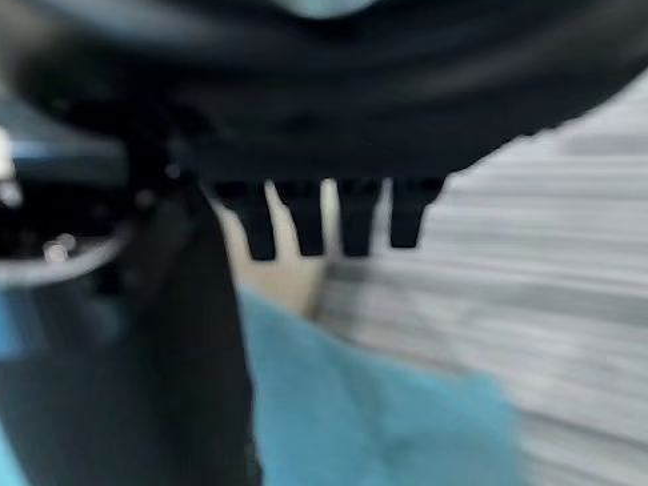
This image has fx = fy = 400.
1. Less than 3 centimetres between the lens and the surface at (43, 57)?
no
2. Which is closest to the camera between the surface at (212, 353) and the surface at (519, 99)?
the surface at (519, 99)
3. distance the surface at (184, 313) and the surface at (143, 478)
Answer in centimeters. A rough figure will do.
3 centimetres
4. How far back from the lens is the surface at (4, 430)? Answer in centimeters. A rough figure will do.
7 centimetres
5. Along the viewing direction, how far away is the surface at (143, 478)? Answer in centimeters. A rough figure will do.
8 centimetres
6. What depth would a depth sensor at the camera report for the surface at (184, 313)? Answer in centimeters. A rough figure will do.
8 centimetres
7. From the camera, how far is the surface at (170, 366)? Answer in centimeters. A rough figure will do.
7 centimetres
